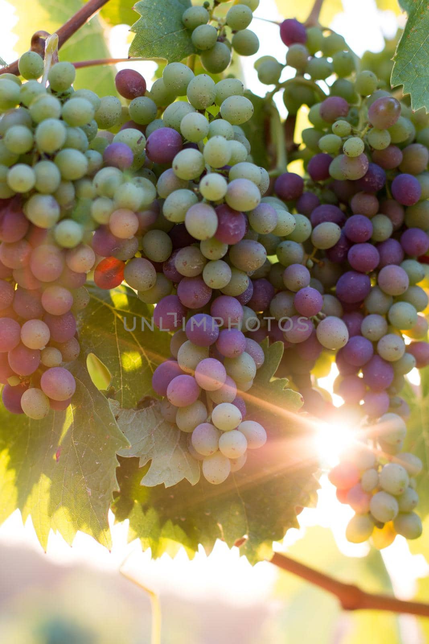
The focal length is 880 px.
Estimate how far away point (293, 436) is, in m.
0.338
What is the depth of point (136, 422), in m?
0.338
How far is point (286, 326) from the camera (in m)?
0.338
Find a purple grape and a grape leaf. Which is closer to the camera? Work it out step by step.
Purple grape: at (230, 225), depth ≈ 29.2 cm
Grape leaf: at (239, 495), depth ≈ 35.1 cm
Depths: 29.2 < 35.1
Closer to the camera: purple grape
